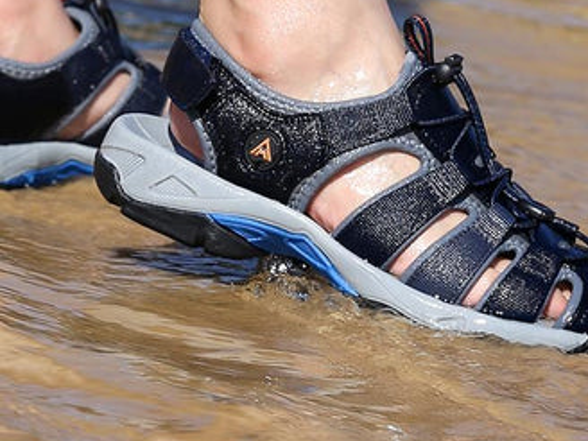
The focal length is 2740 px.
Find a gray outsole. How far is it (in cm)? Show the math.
Position in the image: (212, 198)
Edges: (101, 151), (581, 348)
Span in the image = √((581 − 101)² + (348 − 151)²) = 519 px
True span ≈ 24.4 cm
Depth = focal length × true span / span in the image = 2740 × 24.4 / 519 = 128.8 cm
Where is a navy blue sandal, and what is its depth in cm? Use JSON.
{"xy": [375, 233], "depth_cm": 128.3}
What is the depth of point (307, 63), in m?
1.292
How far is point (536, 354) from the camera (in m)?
1.257
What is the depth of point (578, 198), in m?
1.493
